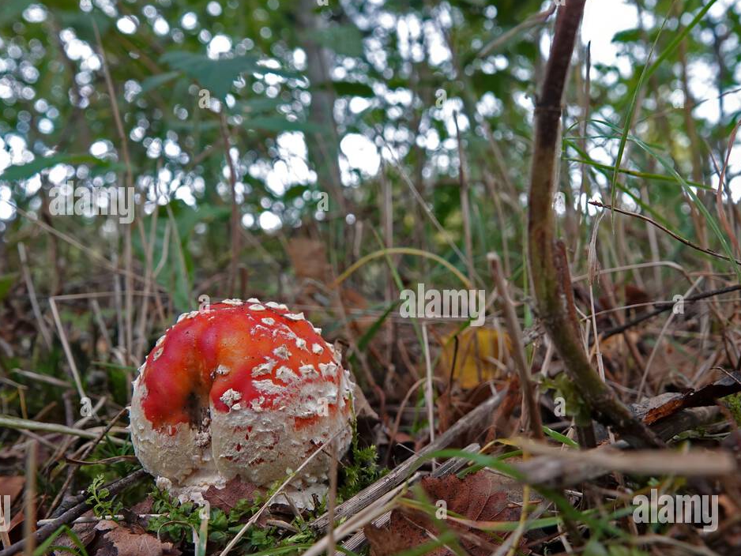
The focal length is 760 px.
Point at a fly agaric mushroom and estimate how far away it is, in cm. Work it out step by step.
Position in the image: (242, 401)
Edge pixels: (131, 409), (351, 395)
Span in pixels = sqrt((351 - 131)^2 + (409 - 395)^2) = 220 px
Actual span ≈ 6.1 cm
Distance = focal length * actual span / span in pixels = 760 * 6.1 / 220 = 21.1 cm
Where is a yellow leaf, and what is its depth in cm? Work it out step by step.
Position in the image: (473, 356)
Edge pixels: (438, 373), (509, 339)
Span in pixels = sqrt((509 - 438)^2 + (373 - 339)^2) = 79 px
Actual span ≈ 3.0 cm
Distance = focal length * actual span / span in pixels = 760 * 3.0 / 79 = 28.9 cm
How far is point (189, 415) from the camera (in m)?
0.213
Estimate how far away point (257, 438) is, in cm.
20.6
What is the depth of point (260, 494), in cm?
21.1
